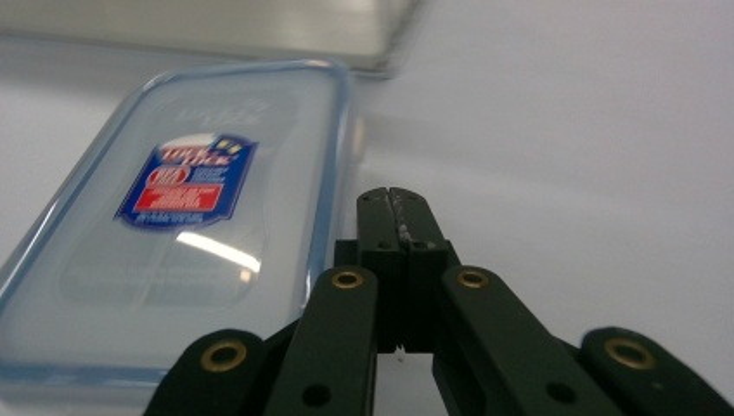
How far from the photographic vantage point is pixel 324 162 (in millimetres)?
177

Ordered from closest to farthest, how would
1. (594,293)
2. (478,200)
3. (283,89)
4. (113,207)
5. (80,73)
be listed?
(594,293) < (478,200) < (113,207) < (283,89) < (80,73)

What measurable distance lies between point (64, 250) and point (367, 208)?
0.500ft

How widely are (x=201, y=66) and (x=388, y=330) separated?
0.227 m

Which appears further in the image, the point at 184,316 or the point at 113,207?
the point at 113,207

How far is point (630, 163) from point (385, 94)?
0.383 feet

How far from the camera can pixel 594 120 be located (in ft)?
0.550

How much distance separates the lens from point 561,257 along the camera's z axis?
0.438 feet

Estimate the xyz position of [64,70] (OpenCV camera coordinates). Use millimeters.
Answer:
(-216, -98, 268)

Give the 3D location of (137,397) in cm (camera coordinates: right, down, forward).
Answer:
(-7.0, 5.8, 11.4)

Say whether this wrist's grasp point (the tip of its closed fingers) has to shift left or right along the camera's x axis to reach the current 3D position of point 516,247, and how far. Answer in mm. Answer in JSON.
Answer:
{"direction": "right", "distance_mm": 46}

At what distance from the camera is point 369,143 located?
18.0cm

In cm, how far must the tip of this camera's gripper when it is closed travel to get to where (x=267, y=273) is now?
6.3

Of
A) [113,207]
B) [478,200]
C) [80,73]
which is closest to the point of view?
[478,200]

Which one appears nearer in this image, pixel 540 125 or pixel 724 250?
pixel 724 250

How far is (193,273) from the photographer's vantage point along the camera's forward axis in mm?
152

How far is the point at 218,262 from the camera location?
15.3 cm

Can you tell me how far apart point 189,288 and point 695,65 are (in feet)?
0.823

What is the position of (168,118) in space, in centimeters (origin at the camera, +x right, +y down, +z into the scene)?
(-11.4, -5.1, 21.6)

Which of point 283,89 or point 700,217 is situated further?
point 283,89

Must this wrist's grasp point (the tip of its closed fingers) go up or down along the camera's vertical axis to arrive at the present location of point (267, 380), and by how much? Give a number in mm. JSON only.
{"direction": "down", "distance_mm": 20}

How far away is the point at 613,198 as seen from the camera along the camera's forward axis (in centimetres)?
14.4

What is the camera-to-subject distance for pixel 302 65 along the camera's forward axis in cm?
22.2

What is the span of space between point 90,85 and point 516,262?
0.284m

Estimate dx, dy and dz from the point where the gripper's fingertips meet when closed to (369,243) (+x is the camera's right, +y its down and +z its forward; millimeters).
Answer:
(-8, 1, -29)

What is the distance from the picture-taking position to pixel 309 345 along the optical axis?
0.057m

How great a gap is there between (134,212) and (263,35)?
13.4 cm
